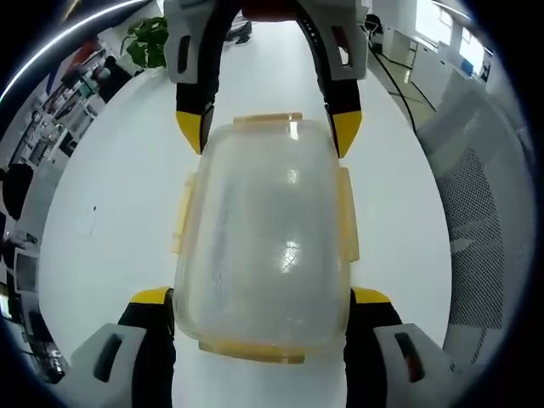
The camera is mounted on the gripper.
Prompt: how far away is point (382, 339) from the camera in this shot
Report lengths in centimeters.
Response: Maybe 4.8cm.

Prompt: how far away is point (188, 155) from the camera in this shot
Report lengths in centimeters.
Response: Maybe 24.2cm.

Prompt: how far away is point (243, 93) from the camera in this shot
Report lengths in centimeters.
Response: Maybe 29.2cm.

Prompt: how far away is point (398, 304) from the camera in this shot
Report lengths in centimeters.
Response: Maybe 12.5cm.

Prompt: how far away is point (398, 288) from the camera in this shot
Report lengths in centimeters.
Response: Maybe 13.2cm.

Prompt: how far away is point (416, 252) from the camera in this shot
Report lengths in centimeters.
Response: Maybe 14.2cm.

